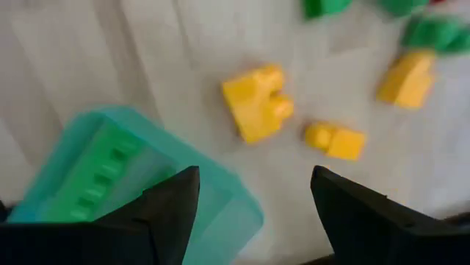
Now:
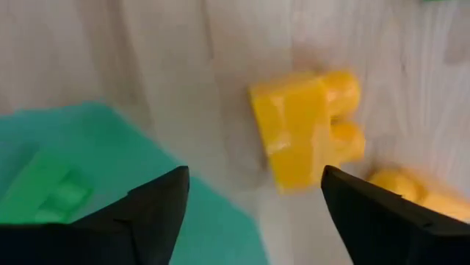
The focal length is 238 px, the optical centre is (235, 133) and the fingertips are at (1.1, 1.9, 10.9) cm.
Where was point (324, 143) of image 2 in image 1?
[269, 111]
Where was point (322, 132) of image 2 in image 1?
[267, 106]
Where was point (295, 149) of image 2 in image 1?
[254, 120]
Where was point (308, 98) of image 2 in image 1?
[256, 85]
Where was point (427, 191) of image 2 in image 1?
[339, 131]
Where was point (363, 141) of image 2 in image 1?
[292, 105]
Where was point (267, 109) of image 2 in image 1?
[237, 99]
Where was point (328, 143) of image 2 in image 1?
[272, 110]
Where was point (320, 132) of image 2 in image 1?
[266, 106]
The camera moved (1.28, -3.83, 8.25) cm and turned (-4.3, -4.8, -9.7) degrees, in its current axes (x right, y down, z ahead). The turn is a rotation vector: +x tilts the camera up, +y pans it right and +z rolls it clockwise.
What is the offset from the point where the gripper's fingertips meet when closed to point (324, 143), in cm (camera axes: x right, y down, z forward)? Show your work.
Same point in image 1: (269, 111)
Lens distortion: small
Corrected for the turn = (269, 111) rotated by (4.3, 4.8, 9.7) degrees = (295, 100)
Disparity in y = 100 − 143 = -43 px
Pixels from centre = 100 − 133 = -33 px
Depth = (focal length × move down − pixels from centre × move ahead) ÷ disparity = (238 × (-3.83) − (-33) × 8.25) ÷ (-43) = (-911.54 − (-272.25)) ÷ (-43) = -639.29 ÷ (-43) = 14.9 cm
Right of the camera = (x − centre x) × depth ÷ focal length = (324 − 235) × 14.9 ÷ 238 = 5.6 cm
Down from the camera = (y − centre y) × depth ÷ focal length = (143 − 133) × 14.9 ÷ 238 = 0.6 cm
From the fingertips = (right, down, depth) − fingertips = (5.6, 0.6, 14.9) − (1.1, 1.9, 10.9) = (4.5, -1.3, 4.0) cm
Between the fingers? no
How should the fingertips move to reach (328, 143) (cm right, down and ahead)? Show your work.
Same point in image 1: (272, 110)
Lens distortion: small
Corrected for the turn = (272, 110) rotated by (4.3, 4.8, 9.7) degrees = (298, 100)
Disparity in y = 100 − 143 = -43 px
Pixels from centre = 100 − 133 = -33 px
Depth = (focal length × move down − pixels from centre × move ahead) ÷ disparity = (238 × (-3.83) − (-33) × 8.25) ÷ (-43) = (-911.54 − (-272.25)) ÷ (-43) = -639.29 ÷ (-43) = 14.9 cm
Right of the camera = (x − centre x) × depth ÷ focal length = (328 − 235) × 14.9 ÷ 238 = 5.8 cm
Down from the camera = (y − centre y) × depth ÷ focal length = (143 − 133) × 14.9 ÷ 238 = 0.6 cm
From the fingertips = (right, down, depth) − fingertips = (5.8, 0.6, 14.9) − (1.1, 1.9, 10.9) = (4.7, -1.3, 4.0) cm
Between the fingers? no
